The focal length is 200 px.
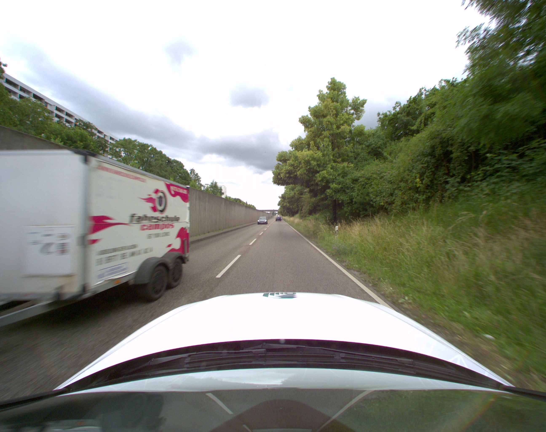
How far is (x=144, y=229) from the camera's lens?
3868 mm

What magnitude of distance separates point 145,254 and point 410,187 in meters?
9.23

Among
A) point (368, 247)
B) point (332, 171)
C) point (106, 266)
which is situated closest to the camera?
point (106, 266)

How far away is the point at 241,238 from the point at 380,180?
9.11m

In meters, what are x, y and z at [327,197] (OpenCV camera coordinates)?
(3.36, -1.14, 13.64)

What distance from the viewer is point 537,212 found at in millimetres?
4135

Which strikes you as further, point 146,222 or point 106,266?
point 146,222

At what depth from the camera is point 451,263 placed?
4.37 m

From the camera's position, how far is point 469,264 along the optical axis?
12.0ft

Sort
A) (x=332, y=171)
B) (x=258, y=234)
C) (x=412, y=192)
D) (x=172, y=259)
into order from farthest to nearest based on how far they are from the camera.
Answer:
(x=258, y=234), (x=332, y=171), (x=412, y=192), (x=172, y=259)

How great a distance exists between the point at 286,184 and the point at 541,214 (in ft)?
44.7

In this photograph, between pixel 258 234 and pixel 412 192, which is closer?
pixel 412 192

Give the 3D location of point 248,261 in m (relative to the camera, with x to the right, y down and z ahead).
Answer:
(-0.98, 1.57, 7.01)

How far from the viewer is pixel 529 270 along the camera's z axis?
311 centimetres

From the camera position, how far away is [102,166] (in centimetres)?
344

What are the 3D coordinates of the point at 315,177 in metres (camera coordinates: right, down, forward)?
(2.51, -2.36, 13.19)

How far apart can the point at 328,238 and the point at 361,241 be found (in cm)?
385

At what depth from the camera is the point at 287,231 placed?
799 inches

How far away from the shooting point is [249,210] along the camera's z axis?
139ft

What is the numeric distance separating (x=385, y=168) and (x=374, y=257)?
6.96 metres

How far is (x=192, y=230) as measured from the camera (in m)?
5.96

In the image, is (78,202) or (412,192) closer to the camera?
(78,202)

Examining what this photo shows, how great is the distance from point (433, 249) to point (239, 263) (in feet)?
17.9
